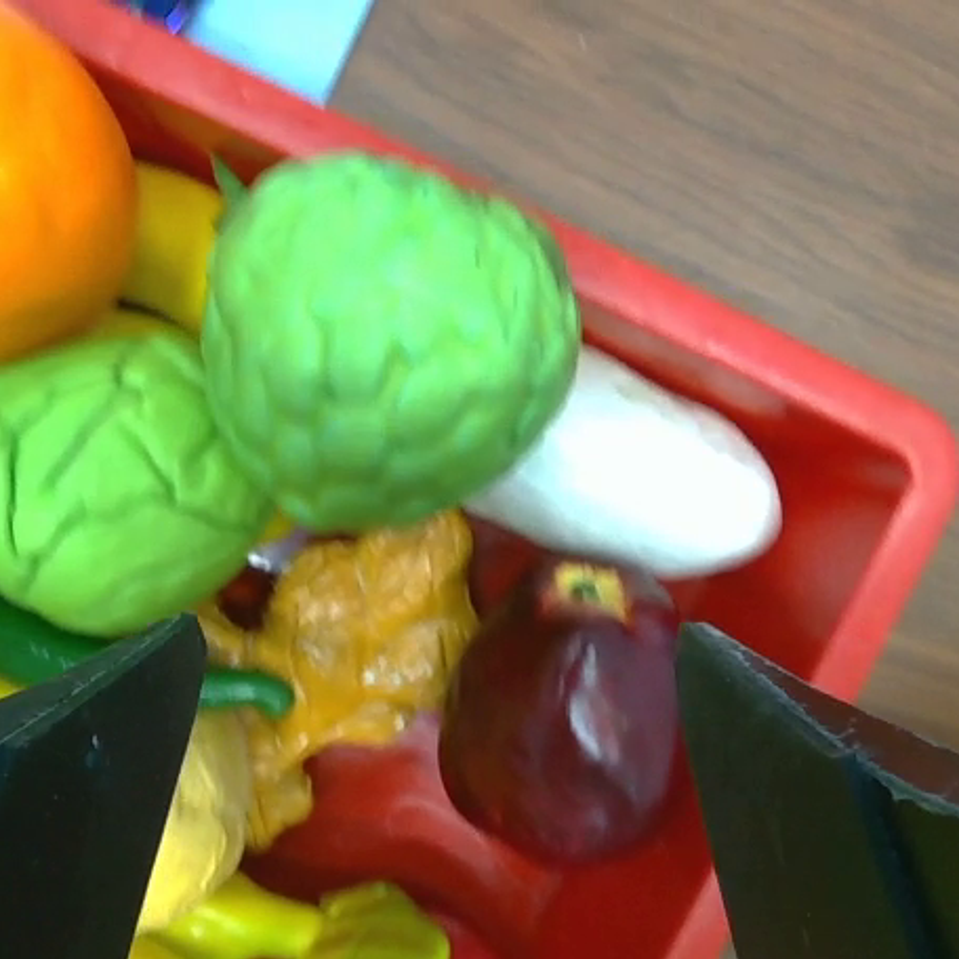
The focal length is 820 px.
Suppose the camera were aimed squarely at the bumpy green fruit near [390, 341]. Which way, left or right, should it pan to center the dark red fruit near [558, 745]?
Right.
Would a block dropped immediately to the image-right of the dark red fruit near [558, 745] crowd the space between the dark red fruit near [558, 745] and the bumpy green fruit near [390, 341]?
No.
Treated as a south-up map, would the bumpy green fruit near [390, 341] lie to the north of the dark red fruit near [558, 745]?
No.
